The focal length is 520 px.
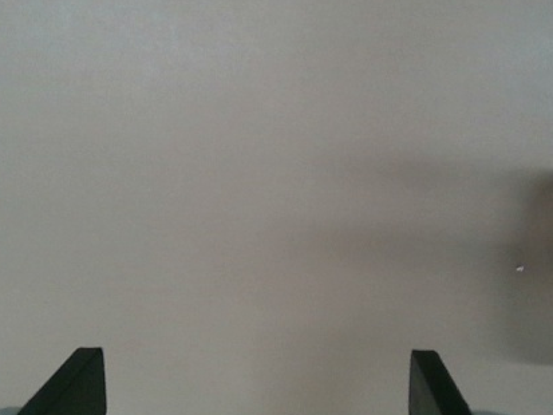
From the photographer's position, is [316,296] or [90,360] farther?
[316,296]

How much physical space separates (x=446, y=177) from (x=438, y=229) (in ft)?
0.217

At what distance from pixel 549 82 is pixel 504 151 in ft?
0.316

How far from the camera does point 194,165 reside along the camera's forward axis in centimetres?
63.1

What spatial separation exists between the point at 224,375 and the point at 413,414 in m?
0.576

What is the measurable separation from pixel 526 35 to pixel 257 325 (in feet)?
1.580

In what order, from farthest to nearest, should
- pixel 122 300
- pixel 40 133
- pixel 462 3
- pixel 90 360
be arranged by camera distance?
pixel 122 300 → pixel 40 133 → pixel 462 3 → pixel 90 360

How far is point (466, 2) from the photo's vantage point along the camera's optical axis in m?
0.579

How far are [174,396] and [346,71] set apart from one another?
1.558 ft

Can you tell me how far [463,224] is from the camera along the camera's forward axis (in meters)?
0.638

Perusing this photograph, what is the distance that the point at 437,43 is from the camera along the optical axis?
1.937ft

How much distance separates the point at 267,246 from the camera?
65.2cm

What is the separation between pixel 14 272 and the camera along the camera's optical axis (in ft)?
2.193

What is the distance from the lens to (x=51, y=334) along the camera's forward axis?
0.686 metres

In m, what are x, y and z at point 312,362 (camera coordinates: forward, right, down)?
(0.685, 0.047, 0.201)

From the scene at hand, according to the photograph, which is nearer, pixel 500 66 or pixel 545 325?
pixel 500 66

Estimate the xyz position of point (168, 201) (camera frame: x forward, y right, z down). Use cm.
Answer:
(64.2, -13.3, -0.8)

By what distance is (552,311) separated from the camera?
661 mm

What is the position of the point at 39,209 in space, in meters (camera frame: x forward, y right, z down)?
(0.649, -0.293, 0.002)

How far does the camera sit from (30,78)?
61.2cm

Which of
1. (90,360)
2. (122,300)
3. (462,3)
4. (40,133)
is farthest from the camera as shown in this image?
(122,300)

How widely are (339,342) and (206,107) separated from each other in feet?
1.119

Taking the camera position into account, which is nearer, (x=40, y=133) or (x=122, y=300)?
(x=40, y=133)
